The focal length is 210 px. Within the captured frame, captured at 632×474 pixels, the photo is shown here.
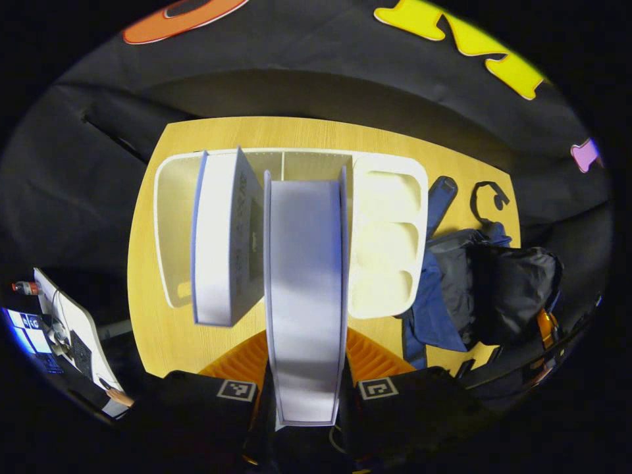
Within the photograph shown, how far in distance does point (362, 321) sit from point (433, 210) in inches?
12.70

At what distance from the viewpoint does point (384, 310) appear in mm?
263

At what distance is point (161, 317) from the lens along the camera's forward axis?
328mm

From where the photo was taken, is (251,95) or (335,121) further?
(335,121)

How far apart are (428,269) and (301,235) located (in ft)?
1.241

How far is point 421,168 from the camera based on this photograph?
0.238m

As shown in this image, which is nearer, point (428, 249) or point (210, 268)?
point (210, 268)

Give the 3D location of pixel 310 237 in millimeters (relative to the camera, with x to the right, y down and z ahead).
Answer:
(-2, 0, 92)

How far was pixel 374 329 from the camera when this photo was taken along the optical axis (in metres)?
0.395

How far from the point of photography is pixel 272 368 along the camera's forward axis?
0.084m

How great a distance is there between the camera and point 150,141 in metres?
0.462

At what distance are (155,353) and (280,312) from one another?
1.654ft

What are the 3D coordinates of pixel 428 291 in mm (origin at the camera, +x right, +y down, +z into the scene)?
(239, 130, 380)

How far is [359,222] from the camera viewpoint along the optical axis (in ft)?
0.800

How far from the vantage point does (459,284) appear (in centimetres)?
39.1

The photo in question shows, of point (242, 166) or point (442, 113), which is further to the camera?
point (442, 113)

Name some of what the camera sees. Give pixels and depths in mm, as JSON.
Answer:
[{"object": "schoolbag", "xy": [481, 289], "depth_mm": 367}, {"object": "light wooden table", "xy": [152, 330], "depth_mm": 318}, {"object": "white bookshelf", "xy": [387, 237], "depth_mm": 255}, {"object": "blue strap", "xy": [440, 197], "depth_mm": 438}, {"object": "curled black strap", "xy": [473, 202], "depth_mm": 462}]

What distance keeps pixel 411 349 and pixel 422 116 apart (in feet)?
2.009
